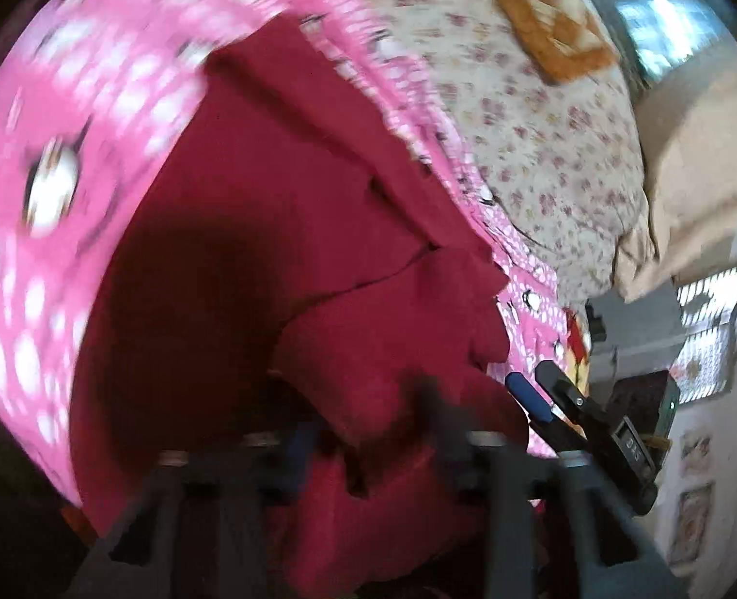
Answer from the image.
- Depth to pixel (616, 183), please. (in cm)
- 51.2 cm
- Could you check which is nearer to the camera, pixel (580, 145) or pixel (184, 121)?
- pixel (184, 121)
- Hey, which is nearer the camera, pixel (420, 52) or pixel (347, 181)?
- pixel (347, 181)
